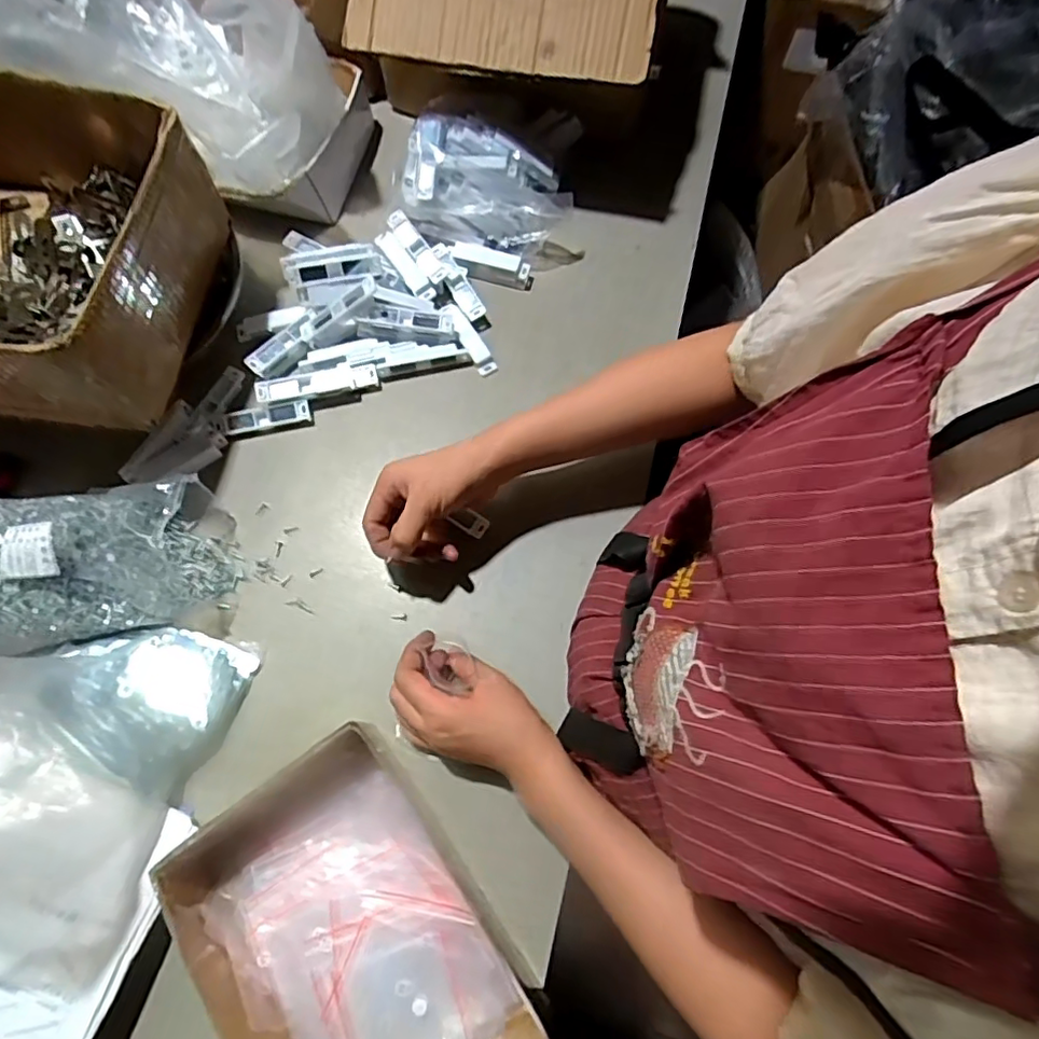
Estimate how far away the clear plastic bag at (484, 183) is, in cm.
66.7
